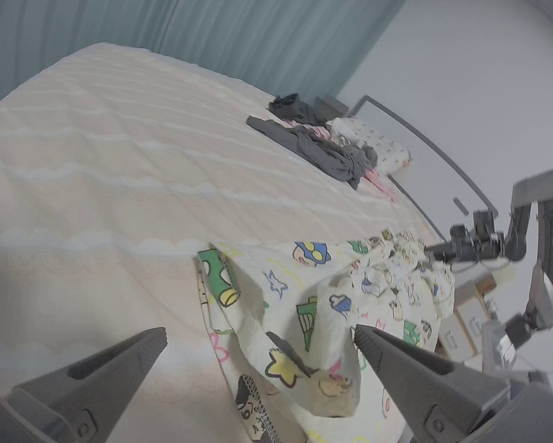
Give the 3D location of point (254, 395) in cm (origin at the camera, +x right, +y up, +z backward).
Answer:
(-1.2, -10.5, -9.4)

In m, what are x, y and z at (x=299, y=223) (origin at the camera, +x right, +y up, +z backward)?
(0.030, -0.003, -0.260)

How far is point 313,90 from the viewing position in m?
1.726

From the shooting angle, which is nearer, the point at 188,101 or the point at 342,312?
the point at 342,312

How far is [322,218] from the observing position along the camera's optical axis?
310 millimetres

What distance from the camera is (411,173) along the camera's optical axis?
1.368 meters

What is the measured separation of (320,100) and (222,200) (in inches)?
83.40

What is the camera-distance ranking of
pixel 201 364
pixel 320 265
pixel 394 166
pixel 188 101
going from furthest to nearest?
pixel 394 166 > pixel 188 101 > pixel 320 265 > pixel 201 364

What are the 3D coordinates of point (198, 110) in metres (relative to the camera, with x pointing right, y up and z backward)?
(-0.158, 0.233, -0.363)

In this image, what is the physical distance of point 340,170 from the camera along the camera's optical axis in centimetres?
52.7

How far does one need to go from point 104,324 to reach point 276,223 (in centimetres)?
19.0

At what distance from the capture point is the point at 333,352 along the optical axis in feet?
0.301

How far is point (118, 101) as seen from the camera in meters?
0.241

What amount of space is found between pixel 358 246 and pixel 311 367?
0.221 meters

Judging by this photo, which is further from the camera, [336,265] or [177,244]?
[336,265]

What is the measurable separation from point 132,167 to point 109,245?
0.098 meters

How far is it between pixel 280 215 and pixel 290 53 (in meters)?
1.692

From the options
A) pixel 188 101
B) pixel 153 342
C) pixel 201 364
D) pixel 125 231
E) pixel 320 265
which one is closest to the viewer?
pixel 153 342

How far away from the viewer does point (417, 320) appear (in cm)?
23.3

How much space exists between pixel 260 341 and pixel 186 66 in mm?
1046

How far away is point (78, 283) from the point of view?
0.080m

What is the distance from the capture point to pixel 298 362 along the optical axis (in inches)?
3.86

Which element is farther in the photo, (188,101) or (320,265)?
(188,101)
